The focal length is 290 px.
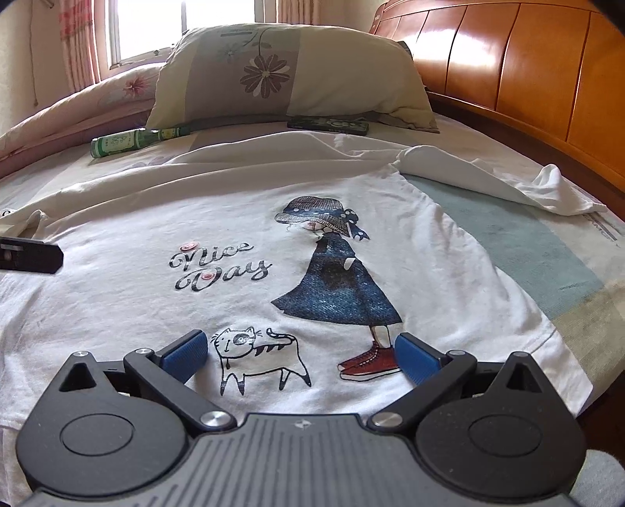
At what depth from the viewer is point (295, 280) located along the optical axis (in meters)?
0.188

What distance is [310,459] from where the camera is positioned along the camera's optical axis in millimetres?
47

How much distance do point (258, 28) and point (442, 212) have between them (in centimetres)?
64.1

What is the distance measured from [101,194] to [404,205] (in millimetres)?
345

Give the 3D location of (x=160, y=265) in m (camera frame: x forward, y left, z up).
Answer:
(0.200, 0.106, 0.002)

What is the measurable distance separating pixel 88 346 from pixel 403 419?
0.585 feet

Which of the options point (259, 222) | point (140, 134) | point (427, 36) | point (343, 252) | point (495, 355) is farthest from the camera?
point (427, 36)

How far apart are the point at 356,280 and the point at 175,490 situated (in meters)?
0.166

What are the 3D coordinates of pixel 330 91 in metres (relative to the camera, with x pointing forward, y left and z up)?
(0.537, -0.060, 0.377)

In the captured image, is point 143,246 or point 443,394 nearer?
point 443,394

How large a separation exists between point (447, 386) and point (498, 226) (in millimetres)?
239

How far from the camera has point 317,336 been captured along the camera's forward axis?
0.498 feet

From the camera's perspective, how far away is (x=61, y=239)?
0.240m

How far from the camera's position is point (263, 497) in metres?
0.037

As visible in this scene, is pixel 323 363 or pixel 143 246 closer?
pixel 323 363

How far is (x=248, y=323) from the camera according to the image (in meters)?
0.159

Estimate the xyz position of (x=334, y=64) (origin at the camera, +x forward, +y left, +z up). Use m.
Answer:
(0.518, -0.071, 0.445)

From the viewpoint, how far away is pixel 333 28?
54.0 cm

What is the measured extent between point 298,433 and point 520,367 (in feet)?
0.240

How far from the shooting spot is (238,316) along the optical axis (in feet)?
0.534

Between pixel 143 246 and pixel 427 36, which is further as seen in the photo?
pixel 427 36

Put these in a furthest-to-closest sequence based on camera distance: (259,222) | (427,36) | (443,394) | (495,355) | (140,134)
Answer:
(427,36)
(140,134)
(259,222)
(495,355)
(443,394)

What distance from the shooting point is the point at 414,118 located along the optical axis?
554 mm
